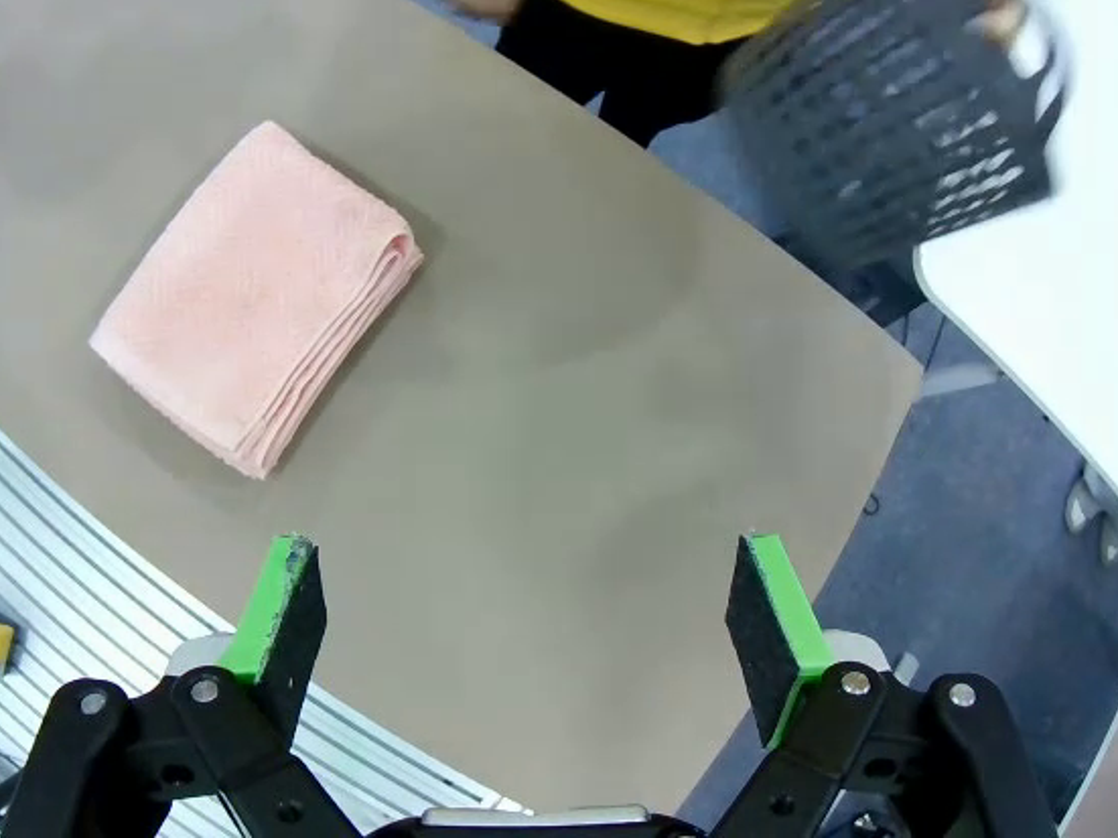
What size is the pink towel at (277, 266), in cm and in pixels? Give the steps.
Real span ≈ 24.6 cm
Endpoints: (168, 417), (342, 177)
Span in pixels = √((342 - 168)² + (417 - 177)²) = 296 px
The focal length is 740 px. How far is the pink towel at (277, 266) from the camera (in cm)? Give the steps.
Depth = focal length × real span / span in pixels = 740 × 24.6 / 296 = 61.5 cm
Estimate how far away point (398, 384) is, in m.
0.647
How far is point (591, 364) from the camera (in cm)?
67.0
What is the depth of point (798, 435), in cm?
68.3
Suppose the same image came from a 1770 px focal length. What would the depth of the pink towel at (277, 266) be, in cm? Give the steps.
Depth = focal length × real span / span in pixels = 1770 × 24.6 / 296 = 147.1 cm
